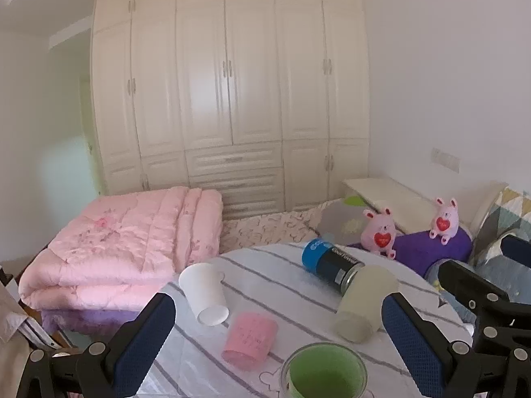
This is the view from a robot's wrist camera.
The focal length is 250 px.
(1) Between saying the pale cream cup at (365, 305) is on the photo's right and saying it is on the photo's left, which is the mistake, the first or the second?
Solution: The second.
(2) If a scanner swept across the photo starting from its right edge, which would it reach first, the pink cup at (250, 339) or the pale cream cup at (365, 305)?
Solution: The pale cream cup.
